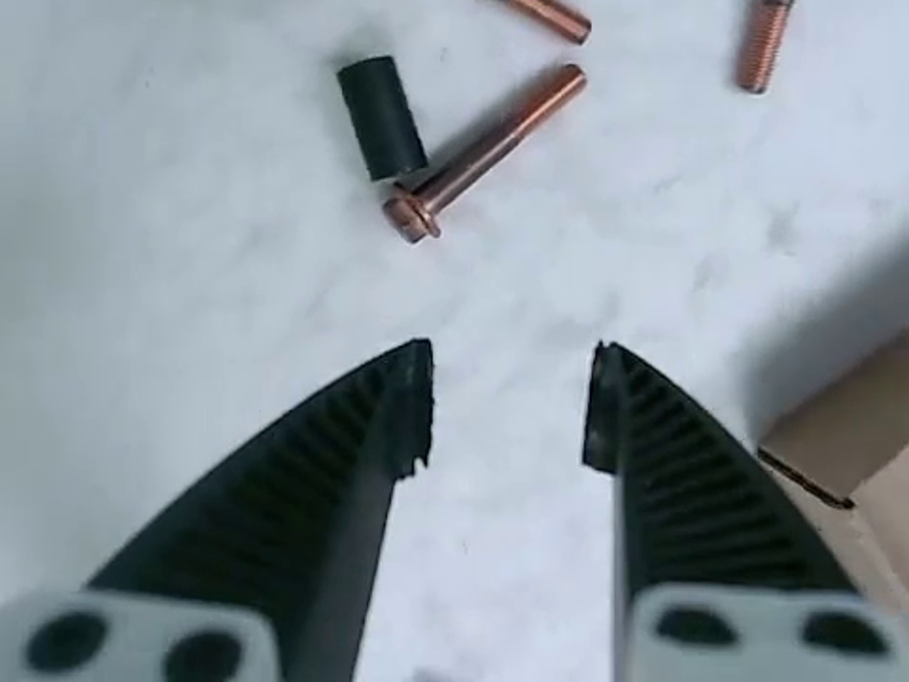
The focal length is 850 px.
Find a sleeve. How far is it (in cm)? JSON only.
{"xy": [380, 116], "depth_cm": 24.0}
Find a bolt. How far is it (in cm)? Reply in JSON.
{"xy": [486, 150], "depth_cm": 24.8}
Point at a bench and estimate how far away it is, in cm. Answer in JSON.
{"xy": [95, 248], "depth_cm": 24.6}
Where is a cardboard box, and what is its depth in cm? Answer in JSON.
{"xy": [896, 409], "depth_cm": 24.2}
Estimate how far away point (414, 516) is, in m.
0.26
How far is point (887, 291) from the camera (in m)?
0.28
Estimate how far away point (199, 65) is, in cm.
24.8
